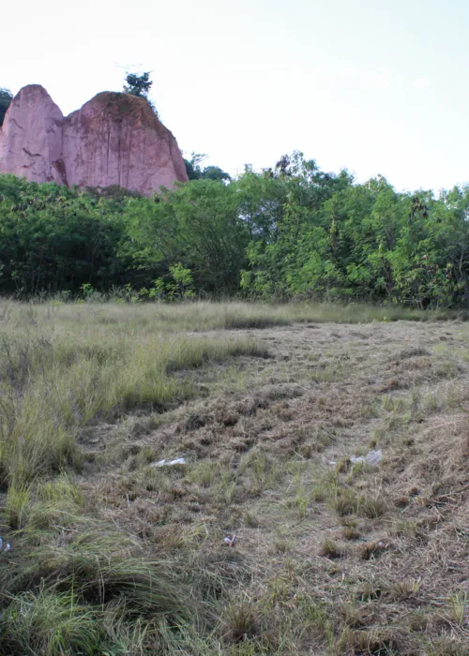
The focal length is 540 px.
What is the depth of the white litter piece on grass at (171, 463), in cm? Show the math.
Opposite edges: (151, 464), (185, 461)
Physical size ≈ 24.8 cm
Size in the image = √((185 − 151)² + (464 − 461)²) = 34 px
Distance from the camera = focal length × physical size / size in the image = 540 × 24.8 / 34 = 393.9 cm
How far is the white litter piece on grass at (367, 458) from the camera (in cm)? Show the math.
Opposite edges: (349, 458), (382, 457)
Physical size ≈ 23.5 cm
Size in the image = √((382 − 349)² + (458 − 457)²) = 33 px
Distance from the camera = focal length × physical size / size in the image = 540 × 23.5 / 33 = 384.5 cm
